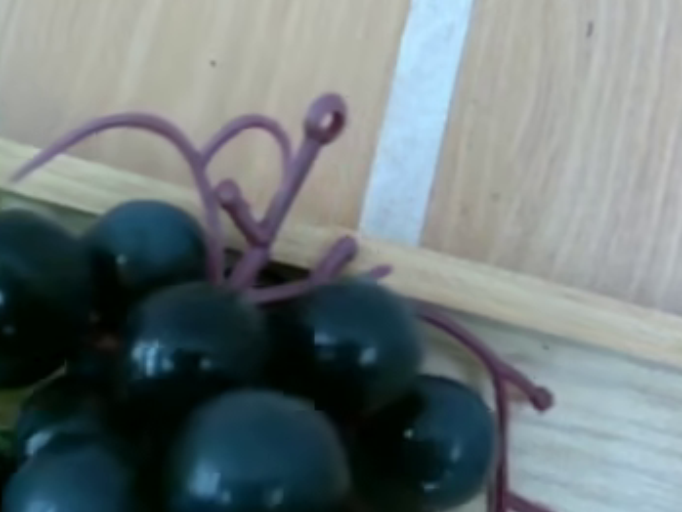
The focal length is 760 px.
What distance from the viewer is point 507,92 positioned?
0.152m

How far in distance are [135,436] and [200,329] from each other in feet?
0.052

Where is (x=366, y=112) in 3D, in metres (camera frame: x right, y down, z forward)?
(0.005, -0.028, 0.150)

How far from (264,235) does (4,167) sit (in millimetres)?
46

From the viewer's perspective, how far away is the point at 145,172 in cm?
14.7

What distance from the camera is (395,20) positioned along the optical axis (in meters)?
0.152

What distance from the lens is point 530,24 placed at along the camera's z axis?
153 mm

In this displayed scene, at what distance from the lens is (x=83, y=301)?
0.328 feet

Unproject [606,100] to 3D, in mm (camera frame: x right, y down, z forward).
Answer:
(51, -30, 153)

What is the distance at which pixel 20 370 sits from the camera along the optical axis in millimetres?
99

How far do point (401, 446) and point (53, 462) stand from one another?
4.6cm

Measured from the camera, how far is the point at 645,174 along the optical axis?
0.152 metres

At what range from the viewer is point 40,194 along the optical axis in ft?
0.402

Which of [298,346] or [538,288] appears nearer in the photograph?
[298,346]

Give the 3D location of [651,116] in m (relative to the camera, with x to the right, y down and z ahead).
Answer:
(0.059, -0.027, 0.153)

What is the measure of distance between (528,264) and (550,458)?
36 mm

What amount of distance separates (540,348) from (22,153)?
0.315ft

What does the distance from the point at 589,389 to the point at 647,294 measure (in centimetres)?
2.5

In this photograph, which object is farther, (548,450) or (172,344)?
(548,450)

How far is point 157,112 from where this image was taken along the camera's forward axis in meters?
0.148

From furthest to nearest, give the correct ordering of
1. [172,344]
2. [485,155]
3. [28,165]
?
[485,155], [28,165], [172,344]

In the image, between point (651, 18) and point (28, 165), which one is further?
point (651, 18)

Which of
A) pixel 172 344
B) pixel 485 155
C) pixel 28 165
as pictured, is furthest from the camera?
pixel 485 155
